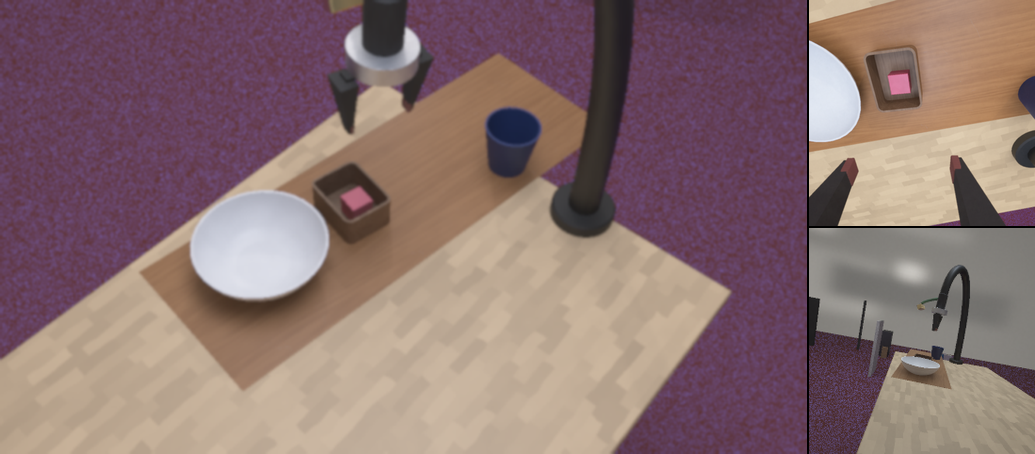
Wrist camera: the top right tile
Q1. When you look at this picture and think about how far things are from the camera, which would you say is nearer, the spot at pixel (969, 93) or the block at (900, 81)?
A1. the block at (900, 81)

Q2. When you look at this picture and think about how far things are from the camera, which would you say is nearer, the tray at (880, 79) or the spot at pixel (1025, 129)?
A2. the tray at (880, 79)

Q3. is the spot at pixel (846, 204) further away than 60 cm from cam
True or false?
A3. false

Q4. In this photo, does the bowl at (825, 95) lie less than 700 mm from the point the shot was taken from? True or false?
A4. true

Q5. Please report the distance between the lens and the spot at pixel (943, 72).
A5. 28.1 cm

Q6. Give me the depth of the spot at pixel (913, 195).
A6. 43.4 cm

